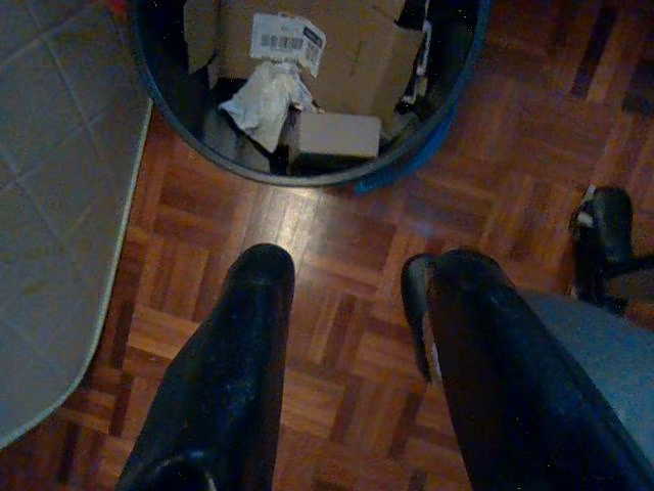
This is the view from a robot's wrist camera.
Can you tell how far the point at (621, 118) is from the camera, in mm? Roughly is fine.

about 600 mm

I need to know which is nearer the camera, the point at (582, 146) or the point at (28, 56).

the point at (28, 56)

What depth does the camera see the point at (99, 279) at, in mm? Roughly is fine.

about 639 mm

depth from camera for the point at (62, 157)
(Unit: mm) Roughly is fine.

about 472 mm

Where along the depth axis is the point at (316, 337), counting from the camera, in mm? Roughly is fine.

about 657 mm

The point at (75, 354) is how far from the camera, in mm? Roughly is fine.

about 641 mm

